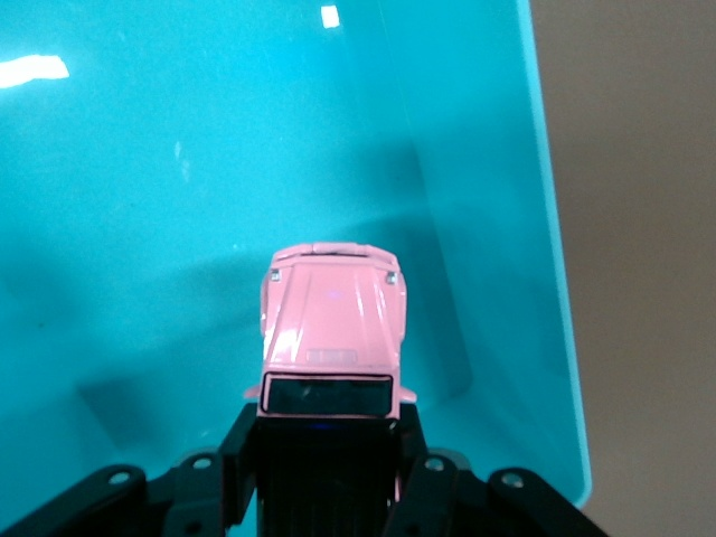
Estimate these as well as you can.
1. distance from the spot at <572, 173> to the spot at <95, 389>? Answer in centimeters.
31.1
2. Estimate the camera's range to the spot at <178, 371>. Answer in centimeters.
24.5
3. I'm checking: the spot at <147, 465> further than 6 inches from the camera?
Yes.
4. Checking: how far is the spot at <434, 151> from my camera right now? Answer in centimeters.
22.8
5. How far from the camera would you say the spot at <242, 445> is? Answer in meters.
0.130
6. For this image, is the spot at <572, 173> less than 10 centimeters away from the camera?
No.
